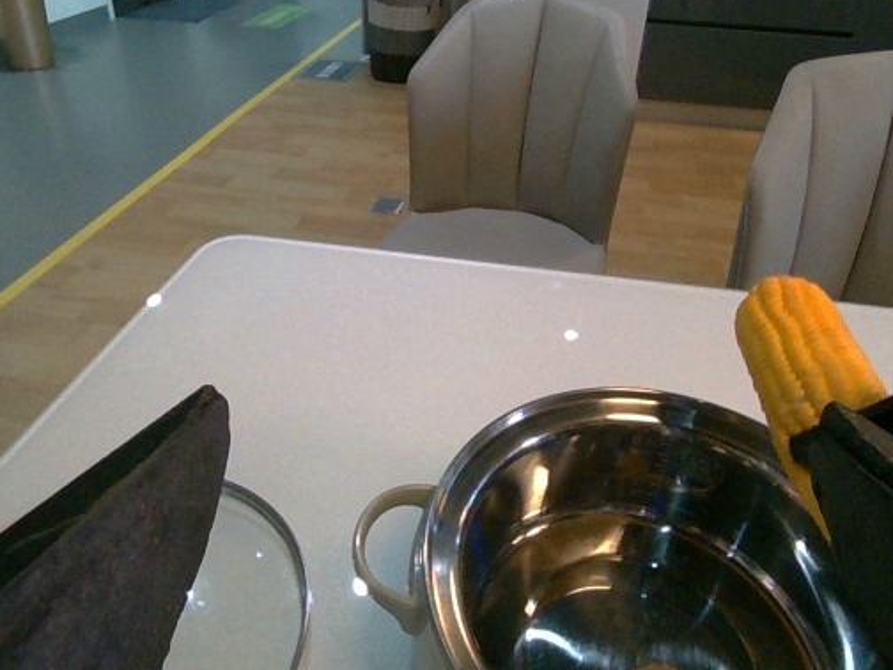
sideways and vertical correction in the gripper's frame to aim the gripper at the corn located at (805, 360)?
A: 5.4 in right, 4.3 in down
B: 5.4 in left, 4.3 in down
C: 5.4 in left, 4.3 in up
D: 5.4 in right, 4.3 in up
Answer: A
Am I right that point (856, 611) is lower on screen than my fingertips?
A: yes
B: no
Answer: A
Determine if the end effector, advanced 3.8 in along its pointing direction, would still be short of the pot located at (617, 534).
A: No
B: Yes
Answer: B
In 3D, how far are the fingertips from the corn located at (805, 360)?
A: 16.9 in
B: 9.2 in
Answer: B
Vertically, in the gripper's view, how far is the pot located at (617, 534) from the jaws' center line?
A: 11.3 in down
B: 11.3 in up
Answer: A
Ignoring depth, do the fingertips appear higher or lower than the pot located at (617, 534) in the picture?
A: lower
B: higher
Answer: B
